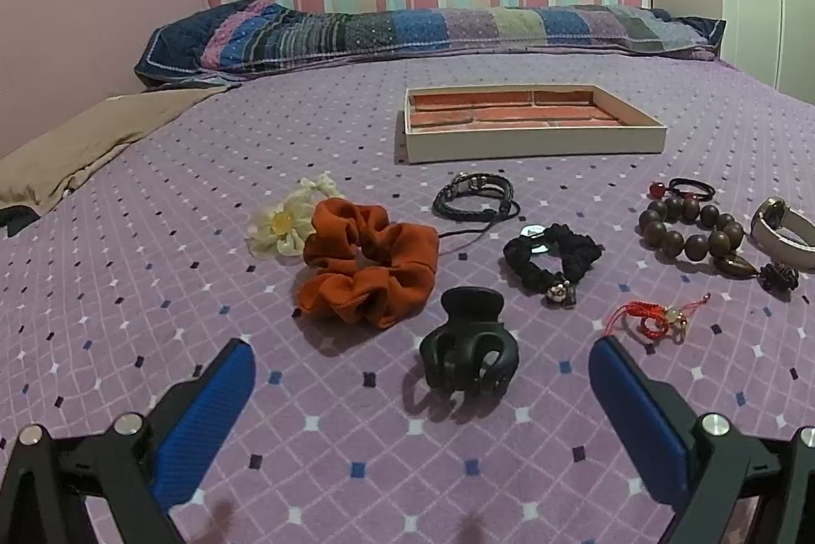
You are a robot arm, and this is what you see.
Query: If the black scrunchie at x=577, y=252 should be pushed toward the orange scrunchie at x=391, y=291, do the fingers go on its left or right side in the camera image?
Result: Right.
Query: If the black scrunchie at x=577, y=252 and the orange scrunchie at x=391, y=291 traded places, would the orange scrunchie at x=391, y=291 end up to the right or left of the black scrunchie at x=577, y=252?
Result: Right.
